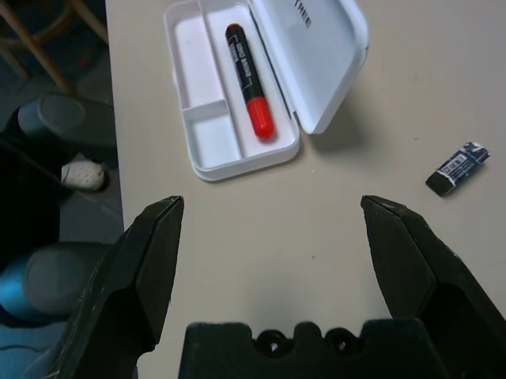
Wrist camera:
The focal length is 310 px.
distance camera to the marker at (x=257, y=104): 24 cm
